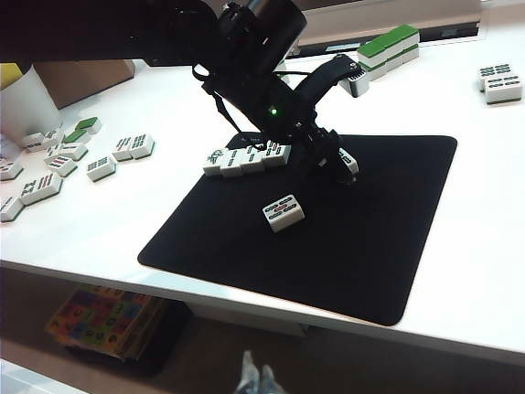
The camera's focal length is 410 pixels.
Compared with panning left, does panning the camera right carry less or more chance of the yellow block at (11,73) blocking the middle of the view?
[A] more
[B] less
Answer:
B
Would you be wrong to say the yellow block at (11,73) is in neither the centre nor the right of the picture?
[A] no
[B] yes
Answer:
A
